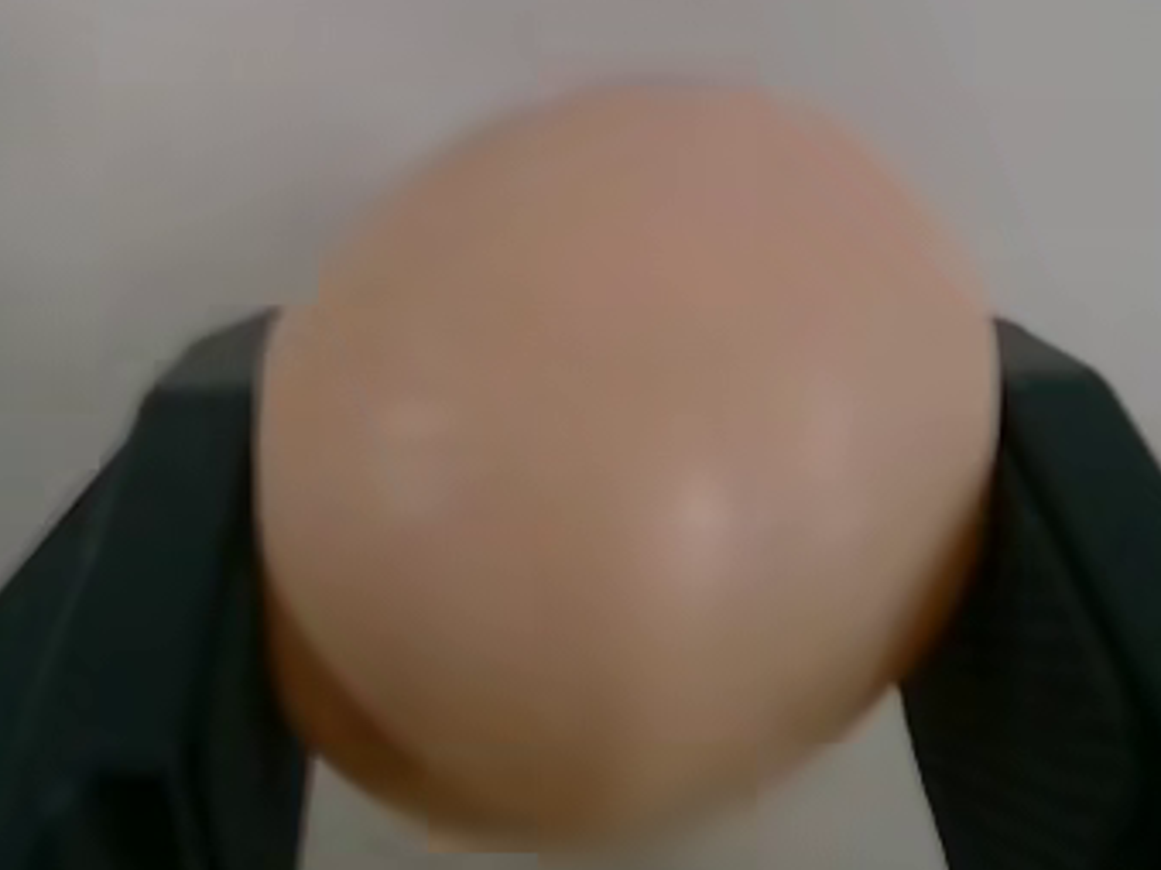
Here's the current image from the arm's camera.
What distance separates the loose egg from the camera?
=> 6.2 cm
How far should the jaws open to grab the loose egg?
=> 3.8 cm
